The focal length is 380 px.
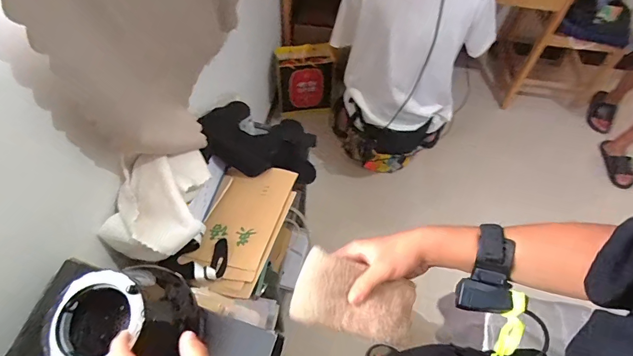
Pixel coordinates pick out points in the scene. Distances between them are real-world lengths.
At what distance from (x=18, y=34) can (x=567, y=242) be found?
62.5cm

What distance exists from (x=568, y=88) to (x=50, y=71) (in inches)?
78.59

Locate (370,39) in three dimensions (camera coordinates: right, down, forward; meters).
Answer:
(0.165, -0.419, 1.162)

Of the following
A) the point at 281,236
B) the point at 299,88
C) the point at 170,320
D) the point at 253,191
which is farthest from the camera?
the point at 299,88

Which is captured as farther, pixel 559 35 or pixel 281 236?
pixel 559 35

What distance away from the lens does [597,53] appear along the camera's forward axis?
162.2 centimetres

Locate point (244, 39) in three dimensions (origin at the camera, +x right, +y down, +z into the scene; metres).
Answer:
(-0.289, -0.560, 1.547)

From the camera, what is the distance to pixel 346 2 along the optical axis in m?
1.106

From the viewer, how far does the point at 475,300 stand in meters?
0.419

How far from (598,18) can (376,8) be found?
1.064 metres

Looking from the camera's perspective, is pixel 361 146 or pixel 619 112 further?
pixel 619 112

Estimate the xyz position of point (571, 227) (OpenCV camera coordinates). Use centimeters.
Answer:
(26.6, 5.1, 39.9)

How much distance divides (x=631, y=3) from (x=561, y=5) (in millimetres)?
426

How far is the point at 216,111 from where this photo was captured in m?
0.930

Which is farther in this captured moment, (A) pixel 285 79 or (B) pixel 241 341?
(A) pixel 285 79

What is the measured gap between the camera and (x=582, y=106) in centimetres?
179.5

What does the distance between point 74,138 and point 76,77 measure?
120mm

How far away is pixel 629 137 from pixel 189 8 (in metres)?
1.712

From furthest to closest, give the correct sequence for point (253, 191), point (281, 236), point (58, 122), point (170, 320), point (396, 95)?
1. point (396, 95)
2. point (281, 236)
3. point (253, 191)
4. point (58, 122)
5. point (170, 320)

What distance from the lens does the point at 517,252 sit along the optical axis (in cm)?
41.1

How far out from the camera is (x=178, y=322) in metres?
0.481

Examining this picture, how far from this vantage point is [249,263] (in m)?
0.737

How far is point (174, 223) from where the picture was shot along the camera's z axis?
26.59 inches
